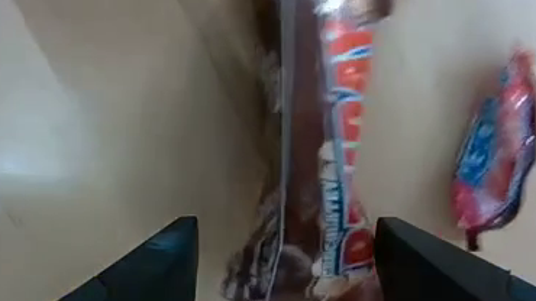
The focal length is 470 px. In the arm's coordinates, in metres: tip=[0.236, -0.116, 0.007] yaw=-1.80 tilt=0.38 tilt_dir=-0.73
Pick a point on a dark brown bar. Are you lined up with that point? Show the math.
Dark brown bar: at (310, 180)
Where the gripper would land: (299, 244)
Error right in the image ~ 0.000 m
Error up in the image ~ 0.015 m
Image right, in the arm's axes = (cos(yaw), sin(yaw)) = (cos(-1.80), sin(-1.80)) = (-0.227, -0.974)
Image up, in the arm's axes = (-sin(yaw), cos(yaw)) = (0.974, -0.227)
Move = error right * image right + error up * image up = 0.000 * (-0.227, -0.974) + 0.015 * (0.974, -0.227) = (0.015, -0.003) m
Target = tip + move = (0.236, -0.116) + (0.015, -0.003) = (0.251, -0.119) m
Distance to move = sqrt(0.015**2 + (-0.003)**2) = 0.015 m
Lined up (within 0.02 m)? 0.015 < 0.02, so yes
